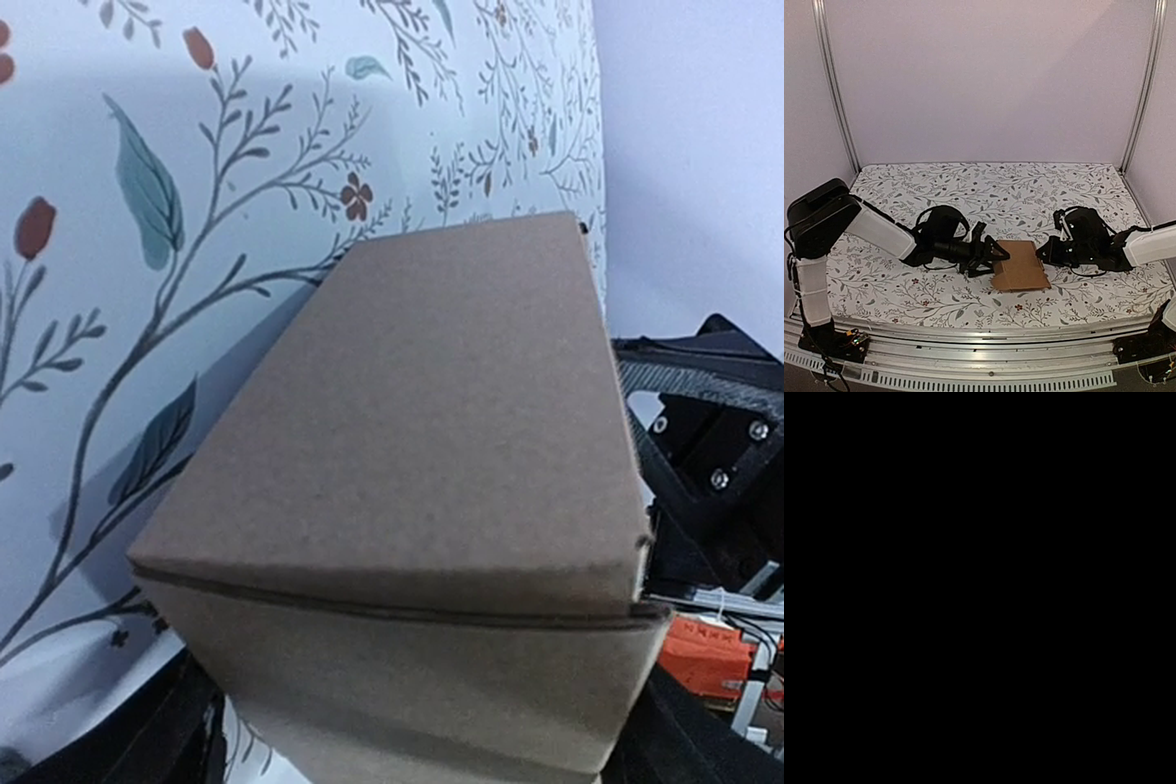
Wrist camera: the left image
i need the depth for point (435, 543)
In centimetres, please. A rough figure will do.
6 cm

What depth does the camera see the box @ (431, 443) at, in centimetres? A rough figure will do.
7 cm

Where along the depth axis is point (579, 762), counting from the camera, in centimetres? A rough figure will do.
8 cm

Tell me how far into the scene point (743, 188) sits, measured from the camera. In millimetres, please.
473 mm

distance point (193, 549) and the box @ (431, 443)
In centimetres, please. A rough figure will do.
3 cm

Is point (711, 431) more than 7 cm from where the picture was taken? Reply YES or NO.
YES

